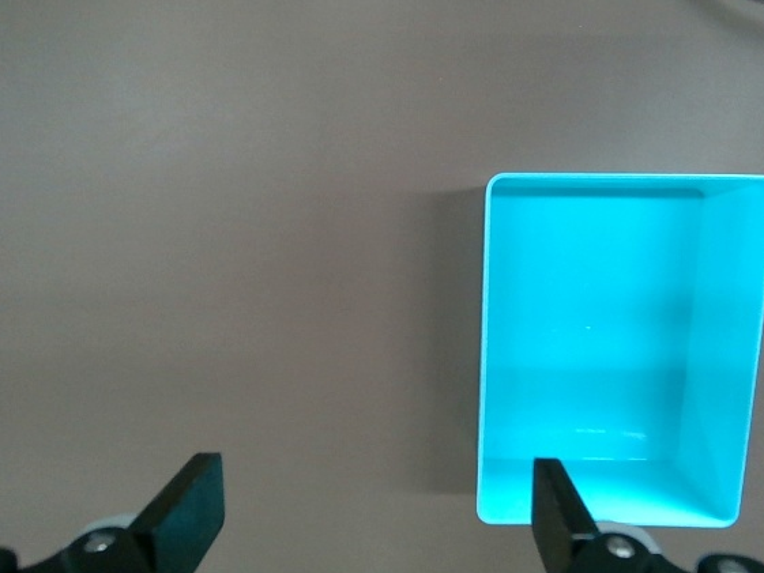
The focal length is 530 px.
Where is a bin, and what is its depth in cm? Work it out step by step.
Pixel: (719, 353)
Edges: (481, 345), (759, 354)
Apparent span = √((759 - 481)² + (354 - 345)²) = 278 px
True span ≈ 25.7 cm
Distance from the camera = focal length × true span / apparent span = 530 × 25.7 / 278 = 49.0 cm
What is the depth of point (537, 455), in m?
0.586
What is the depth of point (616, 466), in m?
0.576
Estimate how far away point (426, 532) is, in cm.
60.3
